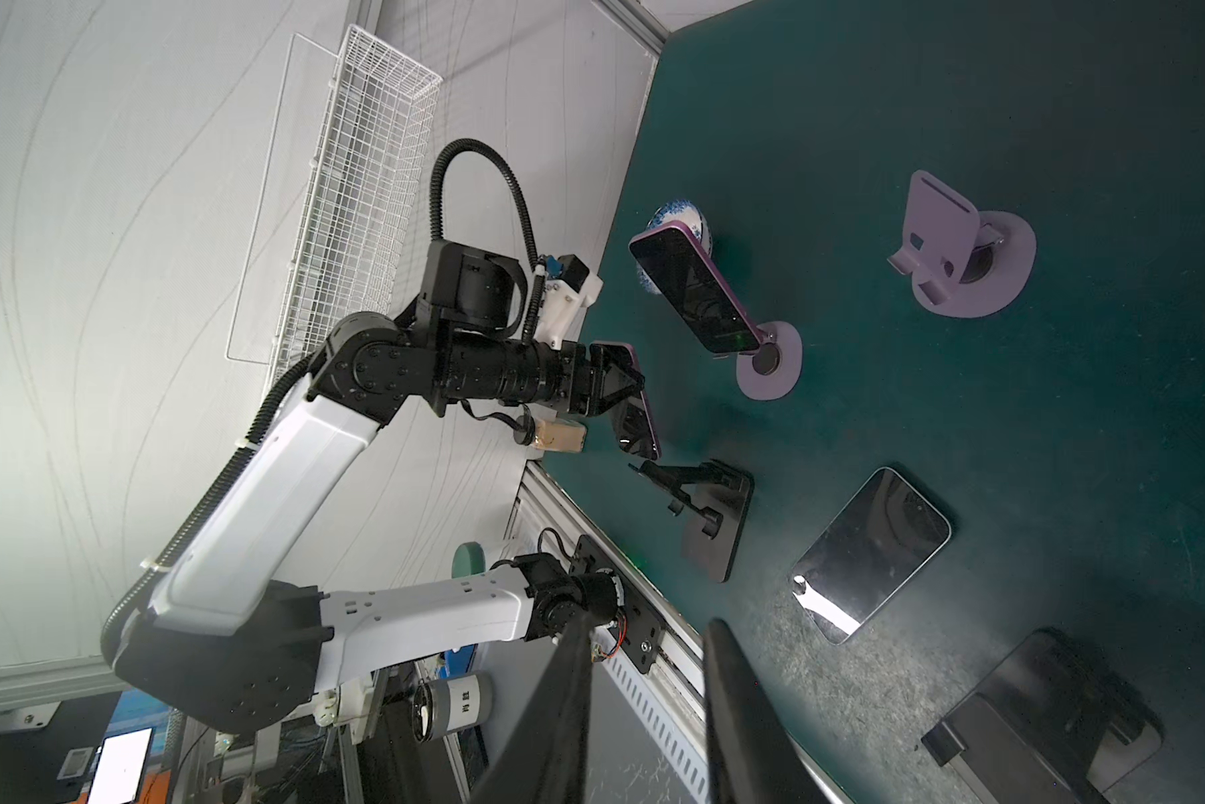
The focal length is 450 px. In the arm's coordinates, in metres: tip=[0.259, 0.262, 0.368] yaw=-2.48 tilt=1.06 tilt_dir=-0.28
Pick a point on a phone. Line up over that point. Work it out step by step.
Phone: at (888, 531)
Spot straight below the gripper: (1003, 582)
Gap right in the image ≈ -0.072 m
Gap up in the image ≈ 0.036 m
Image right, in the arm's axes = (cos(yaw), sin(yaw)) = (cos(-2.48), sin(-2.48)) = (-0.789, -0.614)
Image up, in the arm's axes = (-sin(yaw), cos(yaw)) = (0.614, -0.789)
Move = gap right × image right + gap up × image up = -0.072 × (-0.789, -0.614) + 0.036 × (0.614, -0.789) = (0.079, 0.016) m
New position = tip + move = (0.259, 0.262) + (0.079, 0.016) = (0.338, 0.278) m
Distance to move = √(0.079² + 0.016²) = 0.081 m
Lined up before the move (within 0.02 m)? 0.081 ≥ 0.02, so no
